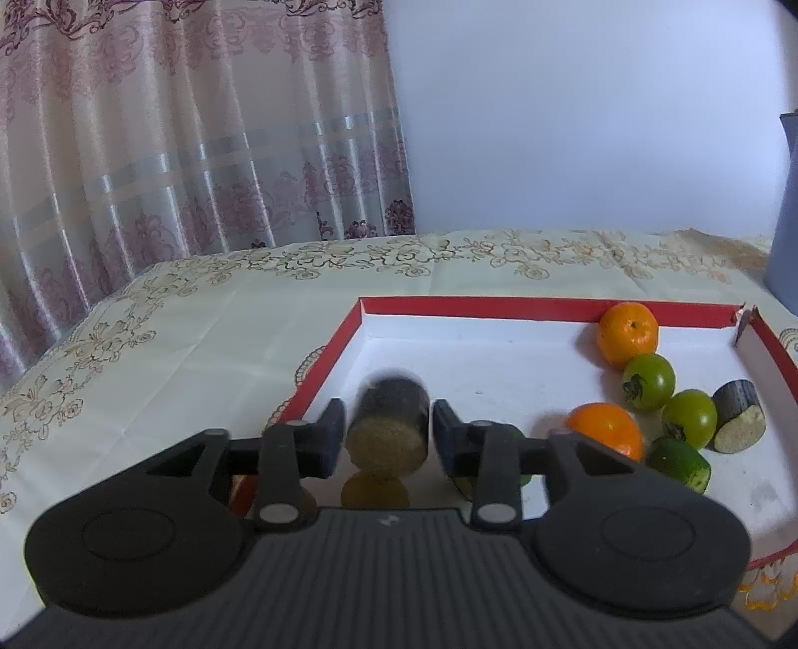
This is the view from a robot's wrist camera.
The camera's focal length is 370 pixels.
Side to side, the width of the dark cut cylinder @ x=389, y=431 is about 2.7 centimeters.
The depth of the green fruit @ x=649, y=379 is 16.7 centimeters.
In camera coordinates, the red-edged white tray has a depth of 23.7 centimeters.
